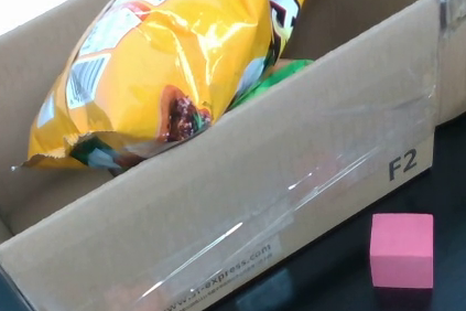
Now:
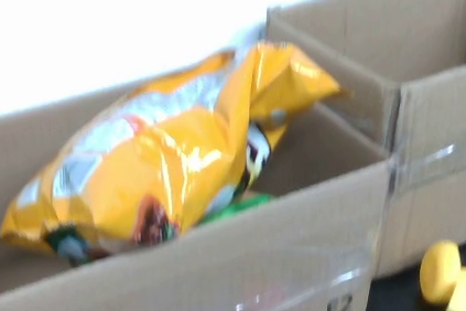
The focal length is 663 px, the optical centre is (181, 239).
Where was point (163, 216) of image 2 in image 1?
[190, 106]
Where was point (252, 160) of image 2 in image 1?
[280, 23]
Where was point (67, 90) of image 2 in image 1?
out of view
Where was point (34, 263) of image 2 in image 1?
[76, 179]
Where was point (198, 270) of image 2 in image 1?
[240, 157]
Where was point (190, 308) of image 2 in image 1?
[238, 198]
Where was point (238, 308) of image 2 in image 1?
[291, 187]
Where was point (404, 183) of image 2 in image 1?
[457, 14]
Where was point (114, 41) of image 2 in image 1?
out of view
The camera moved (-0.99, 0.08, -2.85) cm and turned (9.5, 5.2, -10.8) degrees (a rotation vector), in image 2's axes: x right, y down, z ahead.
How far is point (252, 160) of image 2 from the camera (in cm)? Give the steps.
Same point in image 1: (280, 23)
Lens distortion: small
Corrected for the turn = (280, 23) rotated by (-9.5, -5.2, 10.8) degrees = (244, 156)
Shift in x = 244 − 252 = -8 px, too small to triangulate
Depth by eye ≈ 49.0 cm
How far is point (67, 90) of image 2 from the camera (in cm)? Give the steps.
Same point in image 1: out of view, so can't triangulate
Depth by eye ≈ 56.6 cm
